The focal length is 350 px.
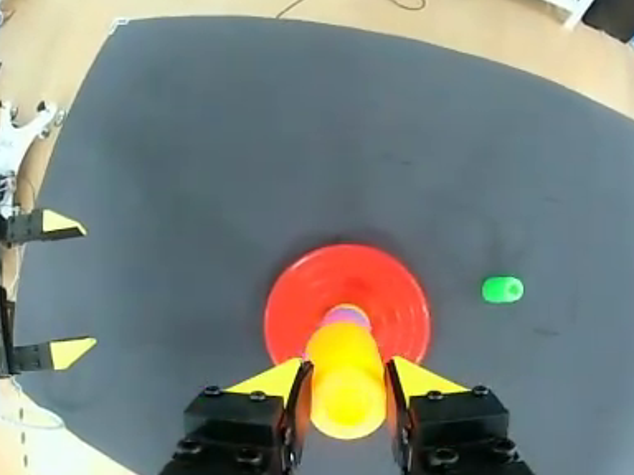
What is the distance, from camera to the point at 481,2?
1161 millimetres

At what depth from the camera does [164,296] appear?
38.6 cm

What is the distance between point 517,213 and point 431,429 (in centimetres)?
34.5

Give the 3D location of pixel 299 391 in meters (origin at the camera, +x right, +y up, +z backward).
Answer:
(-0.007, -0.049, -0.104)

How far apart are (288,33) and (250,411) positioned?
1.529 ft

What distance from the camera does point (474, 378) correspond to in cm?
33.0

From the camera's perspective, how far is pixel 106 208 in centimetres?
41.3

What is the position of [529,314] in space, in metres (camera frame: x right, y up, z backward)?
(0.234, -0.087, -0.332)

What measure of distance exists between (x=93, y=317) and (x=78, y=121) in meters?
0.306

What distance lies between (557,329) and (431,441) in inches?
13.87

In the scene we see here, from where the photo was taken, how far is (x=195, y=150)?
1.338 feet

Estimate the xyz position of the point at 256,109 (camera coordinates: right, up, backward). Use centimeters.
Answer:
(-7.7, 15.6, -40.6)

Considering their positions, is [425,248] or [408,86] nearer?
[425,248]

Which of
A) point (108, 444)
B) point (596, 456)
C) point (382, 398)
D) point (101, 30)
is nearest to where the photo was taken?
point (382, 398)

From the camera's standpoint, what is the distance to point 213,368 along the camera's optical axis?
367mm

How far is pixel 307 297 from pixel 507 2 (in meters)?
1.628

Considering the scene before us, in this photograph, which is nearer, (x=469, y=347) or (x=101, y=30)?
(x=469, y=347)

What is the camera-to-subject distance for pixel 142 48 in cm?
45.1

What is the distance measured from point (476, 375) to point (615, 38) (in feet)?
6.132

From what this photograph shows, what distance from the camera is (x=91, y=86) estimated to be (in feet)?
1.488

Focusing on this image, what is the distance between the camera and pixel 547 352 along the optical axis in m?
0.322

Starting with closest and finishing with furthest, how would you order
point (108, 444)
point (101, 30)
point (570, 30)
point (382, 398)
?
point (382, 398) → point (108, 444) → point (570, 30) → point (101, 30)

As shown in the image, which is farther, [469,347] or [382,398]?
[469,347]
